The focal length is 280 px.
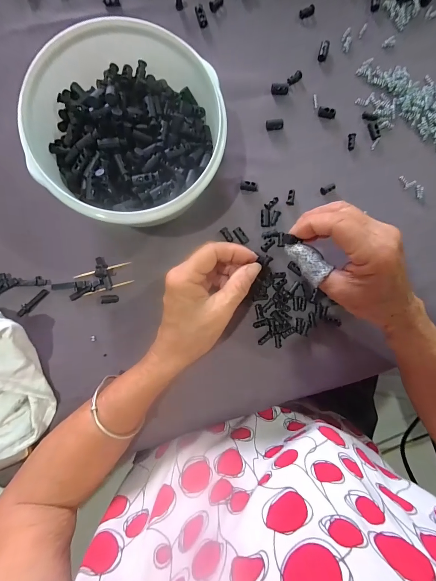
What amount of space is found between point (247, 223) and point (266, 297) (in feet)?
0.277

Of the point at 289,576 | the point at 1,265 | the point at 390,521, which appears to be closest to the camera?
the point at 289,576

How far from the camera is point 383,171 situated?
1.060 ft

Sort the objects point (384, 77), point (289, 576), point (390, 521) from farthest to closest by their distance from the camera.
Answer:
1. point (384, 77)
2. point (390, 521)
3. point (289, 576)

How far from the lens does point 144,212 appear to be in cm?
23.4

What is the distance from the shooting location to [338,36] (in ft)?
1.038

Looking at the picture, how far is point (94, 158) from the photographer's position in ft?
0.799

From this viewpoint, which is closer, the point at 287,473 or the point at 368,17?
the point at 287,473

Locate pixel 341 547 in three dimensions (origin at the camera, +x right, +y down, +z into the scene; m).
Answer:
(0.075, 0.156, 0.170)

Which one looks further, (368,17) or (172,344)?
(368,17)

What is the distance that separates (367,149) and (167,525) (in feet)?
1.350

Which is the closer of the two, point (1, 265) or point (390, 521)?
point (390, 521)

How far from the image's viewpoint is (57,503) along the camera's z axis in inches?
9.31

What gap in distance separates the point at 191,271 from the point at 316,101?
0.823ft

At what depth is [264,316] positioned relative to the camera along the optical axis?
0.311 meters

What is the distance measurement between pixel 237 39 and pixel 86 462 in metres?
0.454

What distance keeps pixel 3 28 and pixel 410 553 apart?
55.9 cm

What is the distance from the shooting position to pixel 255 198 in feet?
1.022

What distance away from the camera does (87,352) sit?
295 mm

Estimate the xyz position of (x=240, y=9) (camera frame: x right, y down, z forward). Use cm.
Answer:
(2.5, -31.0, 30.9)

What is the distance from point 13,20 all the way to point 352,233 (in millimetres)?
395

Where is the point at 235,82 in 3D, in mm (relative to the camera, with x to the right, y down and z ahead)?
(19, -228, 307)

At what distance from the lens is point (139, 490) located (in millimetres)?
271
